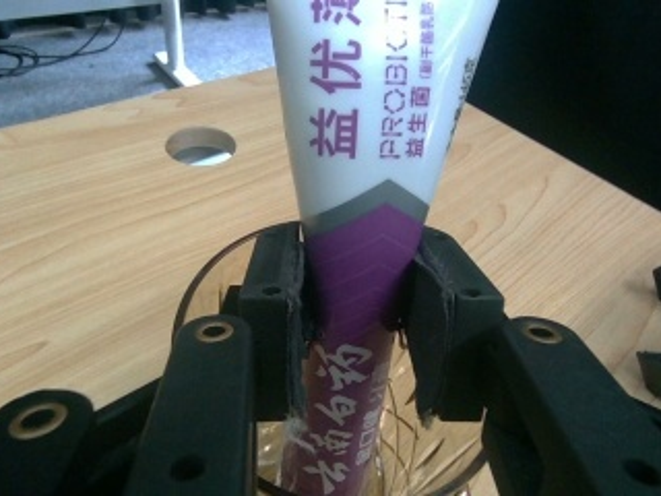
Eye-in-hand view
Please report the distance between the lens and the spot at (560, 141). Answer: Around 114.5 centimeters.
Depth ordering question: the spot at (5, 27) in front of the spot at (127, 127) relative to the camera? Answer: no
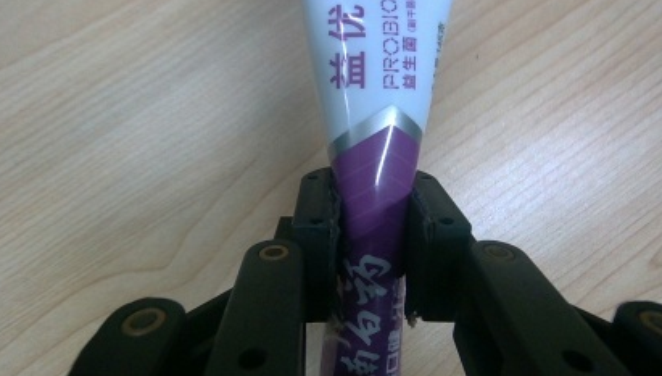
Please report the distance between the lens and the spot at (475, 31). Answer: Around 14.2 centimeters.
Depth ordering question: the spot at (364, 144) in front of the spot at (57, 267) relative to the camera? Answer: yes
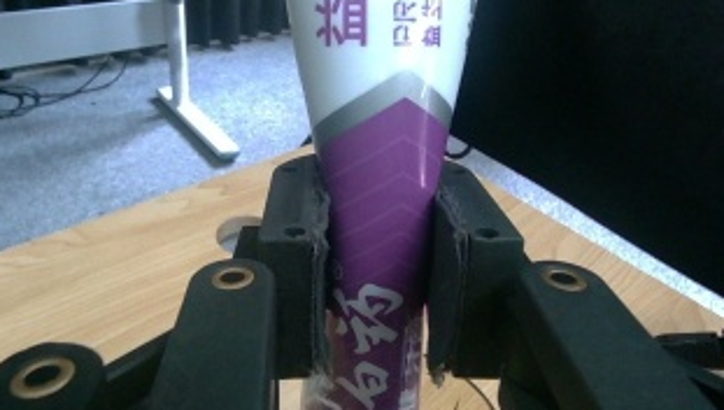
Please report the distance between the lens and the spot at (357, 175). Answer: Around 8.7 centimeters.
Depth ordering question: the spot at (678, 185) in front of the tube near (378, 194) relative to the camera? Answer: no
